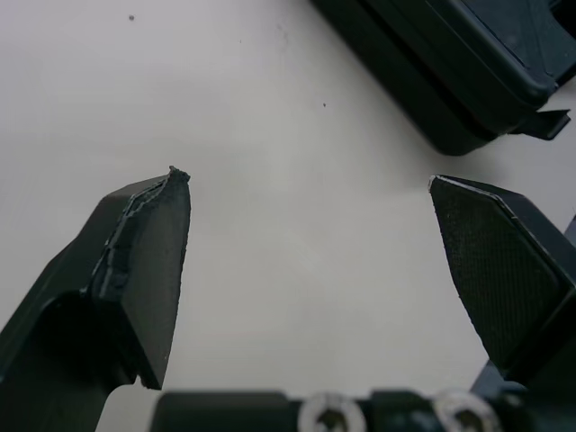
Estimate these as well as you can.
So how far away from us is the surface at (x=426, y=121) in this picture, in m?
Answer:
about 0.22 meters
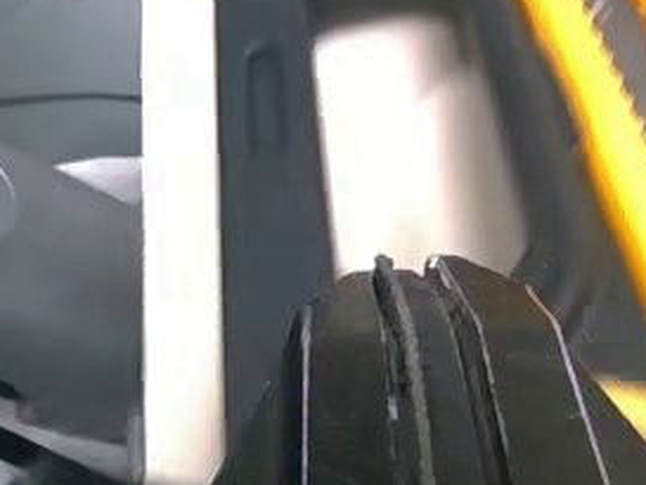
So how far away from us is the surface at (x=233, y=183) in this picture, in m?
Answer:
about 0.13 meters
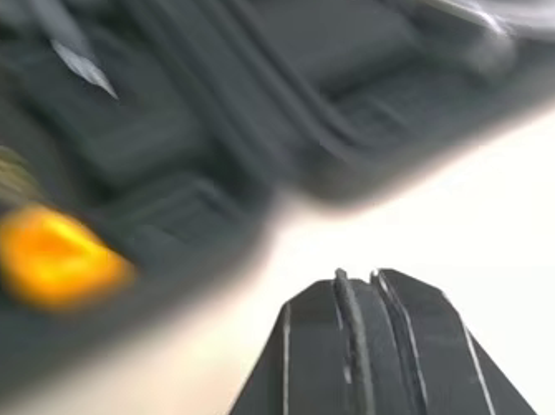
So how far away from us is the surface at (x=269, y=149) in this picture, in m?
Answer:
about 0.15 meters
